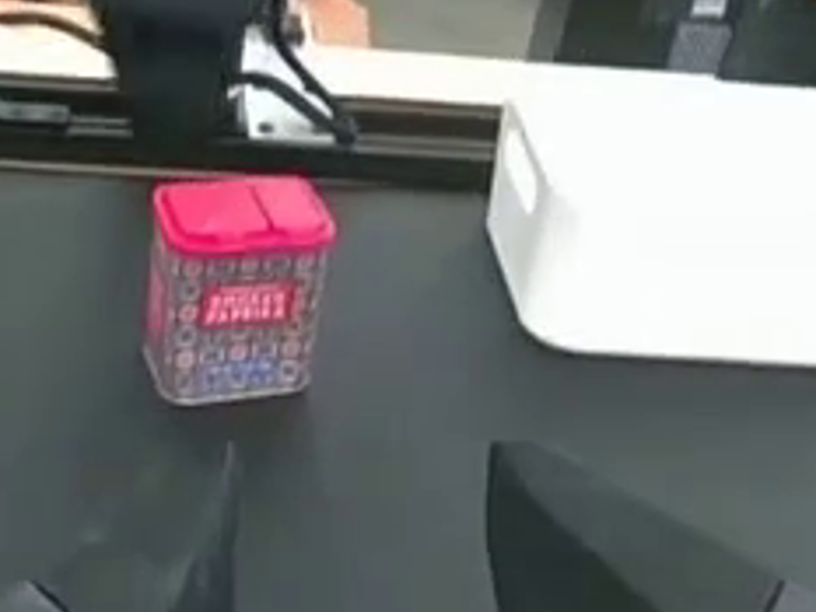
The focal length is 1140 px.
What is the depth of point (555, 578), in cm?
8.4
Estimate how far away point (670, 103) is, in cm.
59.6
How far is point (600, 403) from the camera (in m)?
0.499
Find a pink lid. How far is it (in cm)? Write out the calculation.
Pixel: (239, 215)
Opposite edges: (155, 216), (330, 216)
Apparent size = 330 − 155 = 175 px
Actual size ≈ 6.8 cm
Distance from the camera = focal length × actual size / apparent size = 1140 × 6.8 / 175 = 44.3 cm
